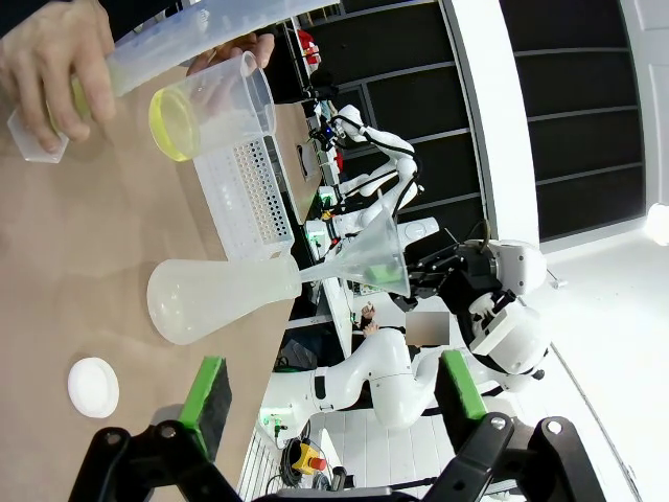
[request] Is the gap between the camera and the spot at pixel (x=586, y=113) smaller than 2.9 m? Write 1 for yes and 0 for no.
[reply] 0
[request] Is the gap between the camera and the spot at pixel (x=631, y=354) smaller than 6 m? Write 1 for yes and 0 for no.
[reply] 1
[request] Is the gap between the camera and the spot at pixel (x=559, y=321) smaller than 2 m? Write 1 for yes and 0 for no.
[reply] 0
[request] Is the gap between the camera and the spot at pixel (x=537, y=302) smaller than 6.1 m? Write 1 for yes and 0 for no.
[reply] 1
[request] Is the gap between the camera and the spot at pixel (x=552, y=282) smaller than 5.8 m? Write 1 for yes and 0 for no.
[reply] 1
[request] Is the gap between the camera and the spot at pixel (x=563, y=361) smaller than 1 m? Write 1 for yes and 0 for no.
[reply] 0
